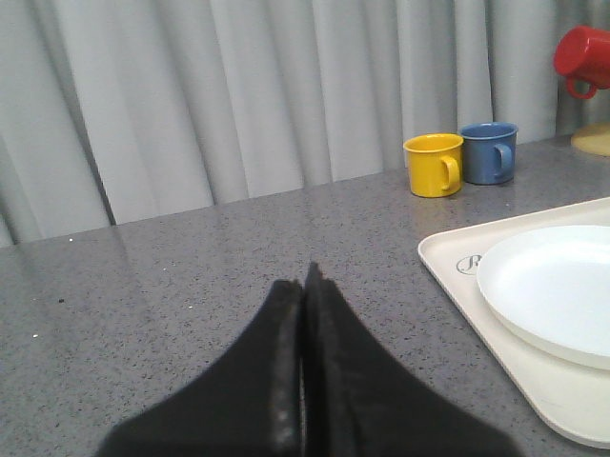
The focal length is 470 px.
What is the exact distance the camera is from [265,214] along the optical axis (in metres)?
0.68

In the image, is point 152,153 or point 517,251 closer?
point 517,251

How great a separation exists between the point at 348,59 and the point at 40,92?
17.07 inches

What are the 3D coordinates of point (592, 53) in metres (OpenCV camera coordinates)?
(0.375, -0.201, 0.617)

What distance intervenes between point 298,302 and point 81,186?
68.2 cm

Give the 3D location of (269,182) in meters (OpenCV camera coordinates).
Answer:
(-0.058, -0.040, 0.741)

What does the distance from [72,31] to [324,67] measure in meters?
0.34

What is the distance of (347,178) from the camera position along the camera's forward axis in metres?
0.76

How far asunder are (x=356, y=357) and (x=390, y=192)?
0.61m

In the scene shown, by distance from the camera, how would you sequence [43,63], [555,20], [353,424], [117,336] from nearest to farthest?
[353,424]
[117,336]
[43,63]
[555,20]

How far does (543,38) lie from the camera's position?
71.3 centimetres

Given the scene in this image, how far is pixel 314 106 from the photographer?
0.72 m

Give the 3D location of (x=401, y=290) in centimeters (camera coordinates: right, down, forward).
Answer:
(9.1, 7.9, 44.2)

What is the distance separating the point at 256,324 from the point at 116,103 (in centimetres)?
64.2

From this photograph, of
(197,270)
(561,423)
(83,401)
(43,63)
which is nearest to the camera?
(561,423)

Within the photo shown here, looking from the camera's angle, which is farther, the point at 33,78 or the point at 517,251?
the point at 33,78

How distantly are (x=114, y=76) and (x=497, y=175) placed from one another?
21.15 inches

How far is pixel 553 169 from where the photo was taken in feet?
2.15

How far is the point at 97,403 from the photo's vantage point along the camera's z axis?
369 millimetres

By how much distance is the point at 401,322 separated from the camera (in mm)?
399

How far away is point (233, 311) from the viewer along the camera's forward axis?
1.495 feet

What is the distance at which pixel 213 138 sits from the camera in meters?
0.71
